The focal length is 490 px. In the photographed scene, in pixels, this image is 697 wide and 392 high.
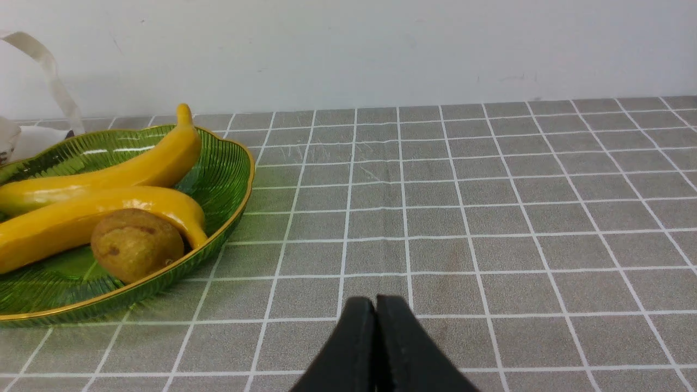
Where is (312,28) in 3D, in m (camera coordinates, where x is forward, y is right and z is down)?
(0.522, -0.049, -0.186)

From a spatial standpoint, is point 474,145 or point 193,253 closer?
point 193,253

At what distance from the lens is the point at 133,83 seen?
1.901 feet

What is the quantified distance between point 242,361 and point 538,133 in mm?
356

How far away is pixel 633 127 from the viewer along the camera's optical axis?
486mm

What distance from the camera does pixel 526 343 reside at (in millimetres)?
292

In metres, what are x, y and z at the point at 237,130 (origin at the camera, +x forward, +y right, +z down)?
(0.566, -0.139, -0.085)

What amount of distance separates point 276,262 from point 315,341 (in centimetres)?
8.5

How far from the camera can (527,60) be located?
52.8cm

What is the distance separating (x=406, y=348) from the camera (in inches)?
3.48

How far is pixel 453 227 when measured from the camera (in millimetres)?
385

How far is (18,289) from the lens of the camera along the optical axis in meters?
0.355

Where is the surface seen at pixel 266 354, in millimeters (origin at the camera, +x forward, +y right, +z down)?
(305, -57, 92)

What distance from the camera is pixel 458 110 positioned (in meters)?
0.549

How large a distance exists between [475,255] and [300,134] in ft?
0.865

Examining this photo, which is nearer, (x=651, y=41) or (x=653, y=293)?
(x=653, y=293)

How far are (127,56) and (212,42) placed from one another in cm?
10.3

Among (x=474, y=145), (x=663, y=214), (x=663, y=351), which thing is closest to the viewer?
(x=663, y=351)

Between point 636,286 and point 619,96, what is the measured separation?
30.2cm

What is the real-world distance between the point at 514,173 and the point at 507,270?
0.126 m

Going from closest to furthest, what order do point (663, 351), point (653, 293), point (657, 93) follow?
point (663, 351) < point (653, 293) < point (657, 93)

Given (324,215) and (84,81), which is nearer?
(324,215)

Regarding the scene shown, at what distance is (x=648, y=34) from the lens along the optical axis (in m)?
0.502
